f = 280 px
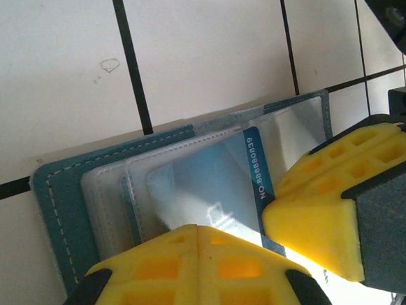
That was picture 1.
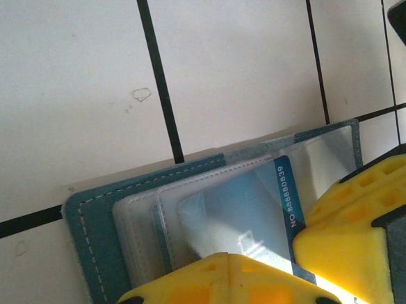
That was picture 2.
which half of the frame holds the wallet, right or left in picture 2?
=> Left.
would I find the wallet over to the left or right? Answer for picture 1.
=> Left.
